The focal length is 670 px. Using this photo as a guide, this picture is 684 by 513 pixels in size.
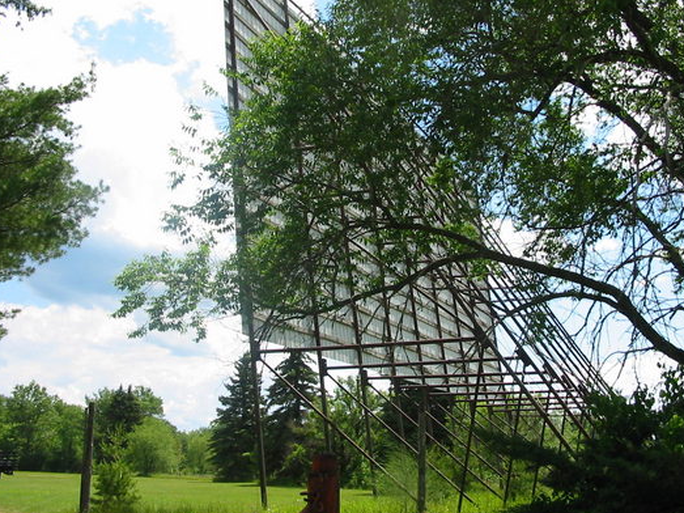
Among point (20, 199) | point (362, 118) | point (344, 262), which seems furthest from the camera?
point (20, 199)

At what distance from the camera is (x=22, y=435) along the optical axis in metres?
70.1

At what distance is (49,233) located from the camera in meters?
17.5

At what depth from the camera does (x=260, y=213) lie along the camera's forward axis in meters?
9.35

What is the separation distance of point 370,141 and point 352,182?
0.92 meters

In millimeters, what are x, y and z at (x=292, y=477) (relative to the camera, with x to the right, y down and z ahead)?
(-2442, 10842, 32961)

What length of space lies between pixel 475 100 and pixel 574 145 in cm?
323

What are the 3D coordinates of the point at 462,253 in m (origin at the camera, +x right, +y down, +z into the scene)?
(1.69, -0.05, 9.37)

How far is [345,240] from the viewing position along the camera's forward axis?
31.5ft

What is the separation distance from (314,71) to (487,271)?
13.0 feet

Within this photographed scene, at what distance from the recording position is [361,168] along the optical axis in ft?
29.9

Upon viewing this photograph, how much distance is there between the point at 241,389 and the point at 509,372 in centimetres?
3887

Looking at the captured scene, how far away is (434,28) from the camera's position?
8.00m

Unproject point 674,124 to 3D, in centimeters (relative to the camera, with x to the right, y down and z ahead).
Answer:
(435, -172, 868)

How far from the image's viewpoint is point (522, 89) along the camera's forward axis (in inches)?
317

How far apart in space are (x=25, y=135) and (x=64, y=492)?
35.7 ft

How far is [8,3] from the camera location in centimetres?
1677

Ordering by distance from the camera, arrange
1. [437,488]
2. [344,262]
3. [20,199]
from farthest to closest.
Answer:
1. [20,199]
2. [437,488]
3. [344,262]

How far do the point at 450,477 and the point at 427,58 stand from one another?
32.6 feet

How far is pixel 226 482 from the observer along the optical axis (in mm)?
38432

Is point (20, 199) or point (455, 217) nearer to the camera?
point (455, 217)

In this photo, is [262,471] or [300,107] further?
[262,471]

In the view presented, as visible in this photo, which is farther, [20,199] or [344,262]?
[20,199]
